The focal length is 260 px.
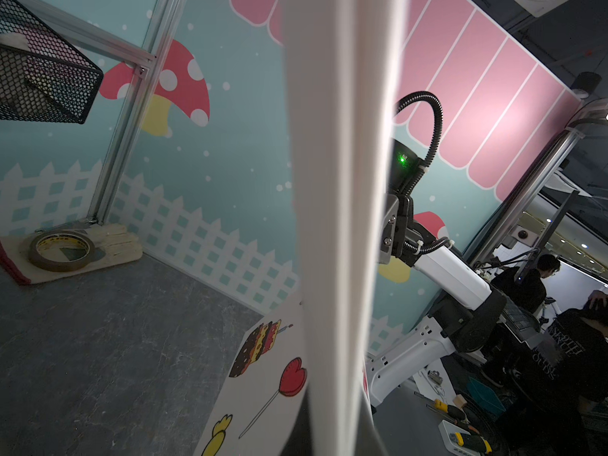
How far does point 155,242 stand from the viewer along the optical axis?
0.82 m

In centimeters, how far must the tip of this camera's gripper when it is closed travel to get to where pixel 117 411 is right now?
49.8

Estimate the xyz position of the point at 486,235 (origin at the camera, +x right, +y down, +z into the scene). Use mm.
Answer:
(523, 20, 679)

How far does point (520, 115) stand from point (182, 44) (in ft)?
2.88

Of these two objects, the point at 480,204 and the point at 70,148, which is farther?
the point at 480,204

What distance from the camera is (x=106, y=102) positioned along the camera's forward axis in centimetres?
64.0

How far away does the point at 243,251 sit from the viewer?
803 mm

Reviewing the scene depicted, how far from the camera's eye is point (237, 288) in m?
0.84

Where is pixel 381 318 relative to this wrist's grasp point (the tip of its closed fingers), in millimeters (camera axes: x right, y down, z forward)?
(246, 226, 715)

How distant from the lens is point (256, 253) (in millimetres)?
802

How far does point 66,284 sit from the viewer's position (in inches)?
22.26

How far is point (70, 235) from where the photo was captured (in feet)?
2.06

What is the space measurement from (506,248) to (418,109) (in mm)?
449

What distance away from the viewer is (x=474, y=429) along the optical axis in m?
0.74

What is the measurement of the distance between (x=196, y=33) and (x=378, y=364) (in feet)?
2.72

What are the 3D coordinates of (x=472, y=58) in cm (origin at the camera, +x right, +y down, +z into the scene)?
(41.5, -38.9, 57.3)

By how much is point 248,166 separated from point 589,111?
866 mm

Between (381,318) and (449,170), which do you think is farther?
(381,318)

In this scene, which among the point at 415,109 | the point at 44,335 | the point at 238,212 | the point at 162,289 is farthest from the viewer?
the point at 238,212

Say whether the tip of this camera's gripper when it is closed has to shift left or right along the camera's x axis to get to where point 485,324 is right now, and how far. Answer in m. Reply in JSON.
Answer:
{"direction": "right", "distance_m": 0.310}

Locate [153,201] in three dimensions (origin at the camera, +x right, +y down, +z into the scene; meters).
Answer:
(-0.428, -0.073, 0.781)

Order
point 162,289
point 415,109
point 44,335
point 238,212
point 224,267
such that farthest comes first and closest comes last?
1. point 224,267
2. point 238,212
3. point 162,289
4. point 415,109
5. point 44,335

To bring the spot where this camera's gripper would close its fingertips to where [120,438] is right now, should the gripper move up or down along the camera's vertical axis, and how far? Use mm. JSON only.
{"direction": "down", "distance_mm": 239}

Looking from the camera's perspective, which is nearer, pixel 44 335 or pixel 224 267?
pixel 44 335

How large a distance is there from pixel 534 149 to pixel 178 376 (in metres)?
0.97

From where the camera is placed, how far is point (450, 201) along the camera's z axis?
2.220 feet
